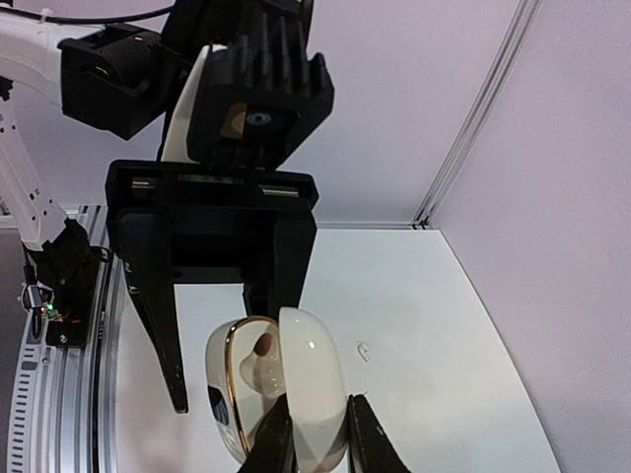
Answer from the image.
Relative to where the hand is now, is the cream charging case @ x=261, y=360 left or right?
Left

